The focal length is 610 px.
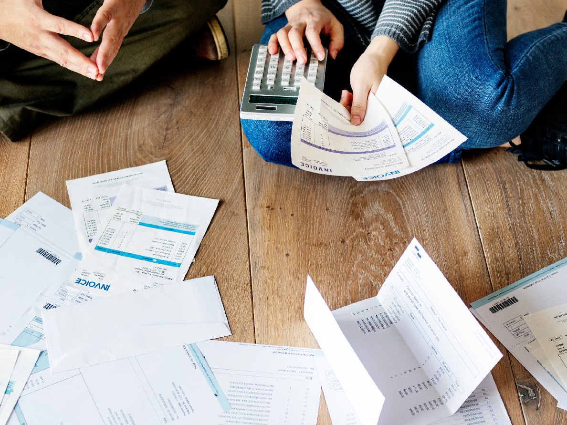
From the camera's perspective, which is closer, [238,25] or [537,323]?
[537,323]

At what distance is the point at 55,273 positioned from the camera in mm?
1016

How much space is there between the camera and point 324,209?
1.09m

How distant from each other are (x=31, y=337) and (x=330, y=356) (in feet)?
1.53

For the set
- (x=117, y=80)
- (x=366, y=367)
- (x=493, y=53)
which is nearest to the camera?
(x=366, y=367)

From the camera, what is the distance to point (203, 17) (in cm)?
122

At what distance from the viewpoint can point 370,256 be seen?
102cm

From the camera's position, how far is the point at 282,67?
3.45ft

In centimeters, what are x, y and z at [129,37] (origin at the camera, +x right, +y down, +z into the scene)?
(-30, -34, 119)

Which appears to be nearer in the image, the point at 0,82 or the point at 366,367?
the point at 366,367

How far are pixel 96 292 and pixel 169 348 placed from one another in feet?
0.54

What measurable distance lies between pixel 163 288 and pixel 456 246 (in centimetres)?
49

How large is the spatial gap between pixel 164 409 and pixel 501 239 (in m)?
0.62

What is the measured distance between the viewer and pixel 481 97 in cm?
101

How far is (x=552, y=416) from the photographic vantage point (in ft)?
2.82

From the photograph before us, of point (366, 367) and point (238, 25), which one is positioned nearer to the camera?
point (366, 367)

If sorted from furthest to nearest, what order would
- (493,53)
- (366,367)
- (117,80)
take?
(117,80) > (493,53) > (366,367)

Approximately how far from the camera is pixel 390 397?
2.77 feet

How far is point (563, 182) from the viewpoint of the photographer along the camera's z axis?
1.11m

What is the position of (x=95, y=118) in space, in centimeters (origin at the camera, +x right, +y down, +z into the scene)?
(-38, -19, 124)

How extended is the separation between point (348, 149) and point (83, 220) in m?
0.48

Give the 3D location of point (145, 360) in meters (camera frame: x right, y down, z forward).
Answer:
(-0.21, 0.22, 0.92)

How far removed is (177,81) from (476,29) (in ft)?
2.00
